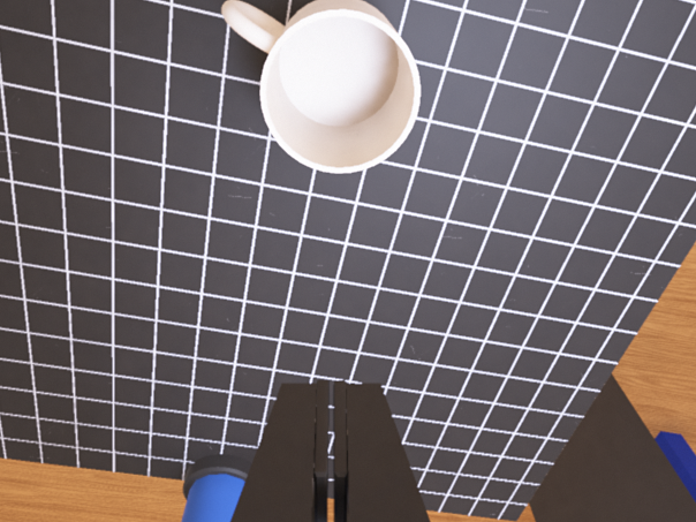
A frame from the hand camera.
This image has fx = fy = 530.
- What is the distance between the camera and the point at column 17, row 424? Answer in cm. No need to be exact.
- 56cm
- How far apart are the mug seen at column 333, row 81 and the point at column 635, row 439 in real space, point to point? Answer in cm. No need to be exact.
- 120cm
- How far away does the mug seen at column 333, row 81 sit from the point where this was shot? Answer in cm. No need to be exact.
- 38cm
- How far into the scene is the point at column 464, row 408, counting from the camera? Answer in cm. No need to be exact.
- 57cm
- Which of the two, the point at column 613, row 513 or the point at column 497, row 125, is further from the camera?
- the point at column 613, row 513
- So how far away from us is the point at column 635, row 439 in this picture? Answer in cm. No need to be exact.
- 122cm
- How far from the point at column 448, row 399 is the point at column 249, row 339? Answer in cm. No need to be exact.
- 22cm
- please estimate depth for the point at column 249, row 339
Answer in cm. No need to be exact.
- 51cm
